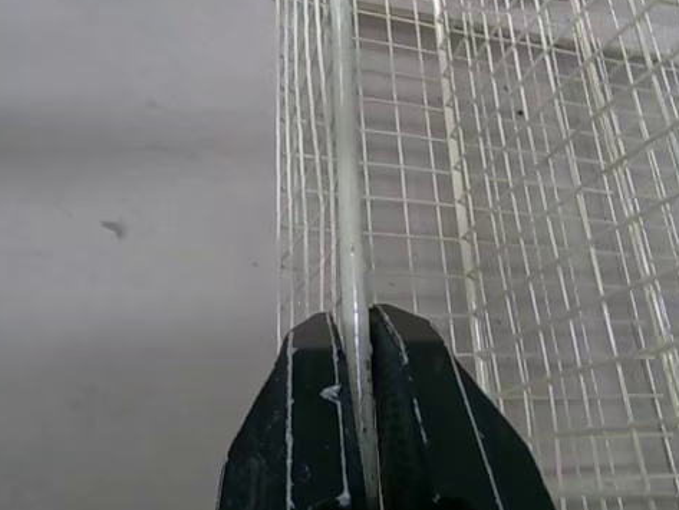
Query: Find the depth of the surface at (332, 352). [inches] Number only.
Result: 3.0
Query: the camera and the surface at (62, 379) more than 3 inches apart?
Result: Yes.
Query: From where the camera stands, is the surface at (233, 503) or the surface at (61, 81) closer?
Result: surface at (233, 503)
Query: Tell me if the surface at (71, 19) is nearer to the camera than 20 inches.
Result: Yes.
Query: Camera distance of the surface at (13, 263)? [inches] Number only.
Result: 6.8
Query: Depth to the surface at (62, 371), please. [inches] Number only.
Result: 6.6
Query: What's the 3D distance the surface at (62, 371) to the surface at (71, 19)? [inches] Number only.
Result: 5.3
